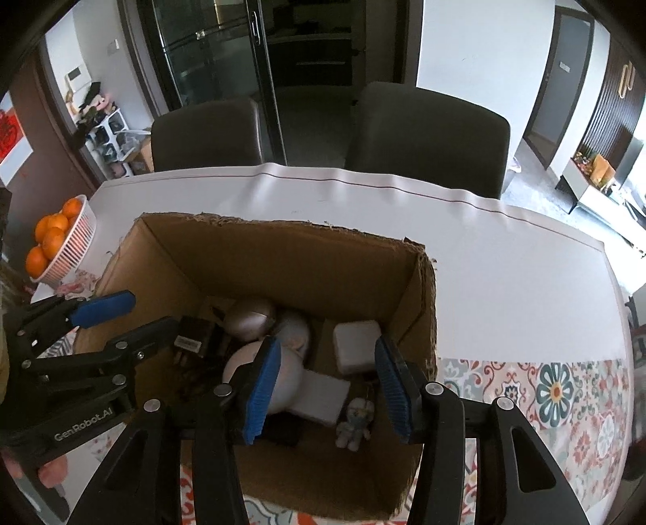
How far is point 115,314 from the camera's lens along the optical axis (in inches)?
5.32

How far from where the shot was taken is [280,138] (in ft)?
4.361

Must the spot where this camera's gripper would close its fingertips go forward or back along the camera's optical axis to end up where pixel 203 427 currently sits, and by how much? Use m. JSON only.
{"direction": "back", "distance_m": 0.073}

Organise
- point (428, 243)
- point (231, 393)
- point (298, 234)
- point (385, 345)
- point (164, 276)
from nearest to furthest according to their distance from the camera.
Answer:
point (231, 393) → point (385, 345) → point (298, 234) → point (164, 276) → point (428, 243)

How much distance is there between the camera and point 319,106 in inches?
82.88

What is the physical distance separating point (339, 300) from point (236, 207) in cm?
26.6

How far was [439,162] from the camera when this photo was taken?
48.1 cm

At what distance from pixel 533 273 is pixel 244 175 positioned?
0.527 metres

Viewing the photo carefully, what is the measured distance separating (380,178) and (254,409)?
402 millimetres

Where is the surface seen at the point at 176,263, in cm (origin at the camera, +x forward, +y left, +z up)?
(22.6, 15.7, 1.5)

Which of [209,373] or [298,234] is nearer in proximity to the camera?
[298,234]

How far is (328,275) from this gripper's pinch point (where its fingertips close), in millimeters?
62

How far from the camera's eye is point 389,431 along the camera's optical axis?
13.9 cm

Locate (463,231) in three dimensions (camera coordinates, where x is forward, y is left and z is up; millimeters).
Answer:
(332, -207, 70)

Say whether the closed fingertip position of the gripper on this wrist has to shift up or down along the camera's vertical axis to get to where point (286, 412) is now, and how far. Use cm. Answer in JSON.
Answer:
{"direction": "down", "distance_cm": 7.9}

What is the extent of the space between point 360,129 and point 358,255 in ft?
1.580

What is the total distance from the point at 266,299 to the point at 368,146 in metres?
0.451

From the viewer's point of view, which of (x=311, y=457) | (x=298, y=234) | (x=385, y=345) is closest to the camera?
(x=385, y=345)

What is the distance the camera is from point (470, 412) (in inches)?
2.58

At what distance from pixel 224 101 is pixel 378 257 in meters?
0.515

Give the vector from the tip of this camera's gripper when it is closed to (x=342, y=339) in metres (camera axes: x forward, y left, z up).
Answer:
(0.089, -0.013, -0.018)

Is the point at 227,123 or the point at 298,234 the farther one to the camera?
the point at 227,123

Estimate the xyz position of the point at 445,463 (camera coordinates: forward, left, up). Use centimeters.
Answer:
(4.4, -2.9, -4.6)

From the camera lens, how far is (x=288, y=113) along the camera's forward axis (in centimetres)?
203.7

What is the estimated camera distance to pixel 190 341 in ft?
0.729

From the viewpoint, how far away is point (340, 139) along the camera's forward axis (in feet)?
5.611

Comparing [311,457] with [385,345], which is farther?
[311,457]
